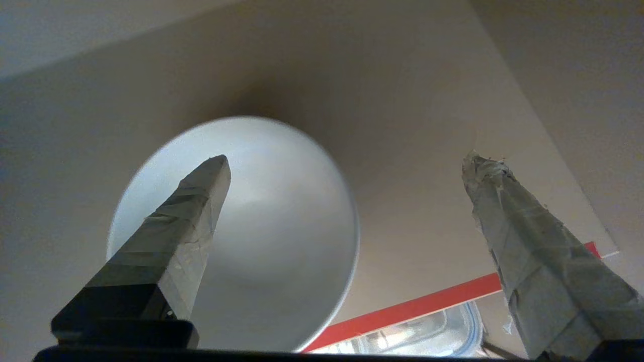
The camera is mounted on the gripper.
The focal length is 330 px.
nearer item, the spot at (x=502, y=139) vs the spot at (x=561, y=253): the spot at (x=561, y=253)
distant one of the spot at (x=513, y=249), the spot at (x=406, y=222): the spot at (x=406, y=222)
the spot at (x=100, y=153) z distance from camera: 24.7 cm
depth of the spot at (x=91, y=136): 25.0 cm
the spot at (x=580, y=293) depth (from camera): 6.6 cm
